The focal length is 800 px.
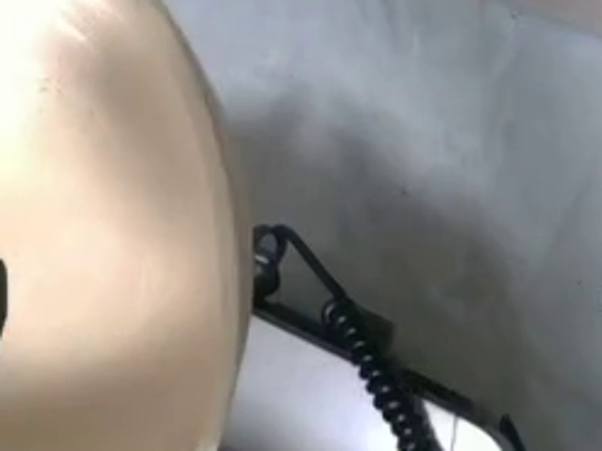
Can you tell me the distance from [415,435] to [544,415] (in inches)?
10.82

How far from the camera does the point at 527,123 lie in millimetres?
674

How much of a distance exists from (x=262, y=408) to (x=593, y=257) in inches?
11.83

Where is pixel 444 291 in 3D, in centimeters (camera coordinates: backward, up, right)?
(-69.9, -5.8, 12.4)

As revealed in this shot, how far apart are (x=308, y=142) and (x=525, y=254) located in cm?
21.0

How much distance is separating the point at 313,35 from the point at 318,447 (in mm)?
352

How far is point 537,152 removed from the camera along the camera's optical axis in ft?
2.211

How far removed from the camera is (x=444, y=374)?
0.703 metres

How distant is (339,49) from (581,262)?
0.271 m

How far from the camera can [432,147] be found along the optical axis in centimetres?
69.3

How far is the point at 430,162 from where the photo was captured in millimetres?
694

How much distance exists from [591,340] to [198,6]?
0.449 m

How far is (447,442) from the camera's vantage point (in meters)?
0.471

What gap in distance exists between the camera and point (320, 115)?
712 millimetres

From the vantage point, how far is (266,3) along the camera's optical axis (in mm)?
717

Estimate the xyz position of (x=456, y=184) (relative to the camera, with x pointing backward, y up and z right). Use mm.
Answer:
(-691, 34, 131)

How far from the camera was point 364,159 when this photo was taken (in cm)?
70.7

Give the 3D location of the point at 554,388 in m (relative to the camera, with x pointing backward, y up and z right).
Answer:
(-0.685, -0.141, 0.216)
